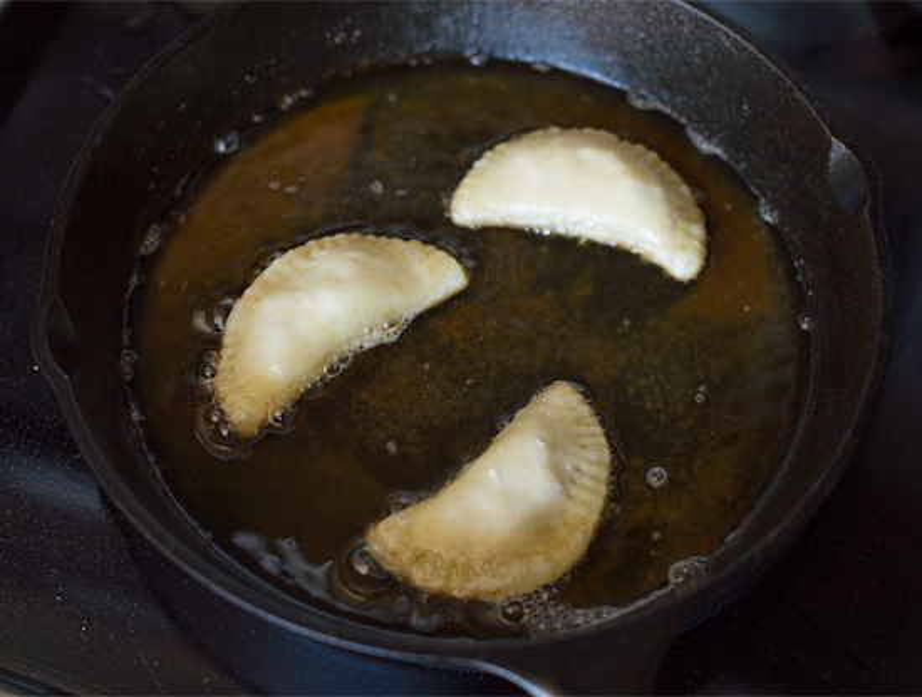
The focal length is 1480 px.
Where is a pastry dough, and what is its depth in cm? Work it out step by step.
Pixel: (585, 195)
Edge pixels: (468, 171), (703, 222)
Size in the image = √((703 - 468)² + (222 - 171)²) = 240 px
Physical size ≈ 8.2 cm
Distance = focal length · physical size / size in the image = 1480 · 8.2 / 240 = 50.6 cm
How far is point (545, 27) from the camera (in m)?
0.55
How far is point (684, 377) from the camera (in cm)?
47.3
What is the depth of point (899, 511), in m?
0.45
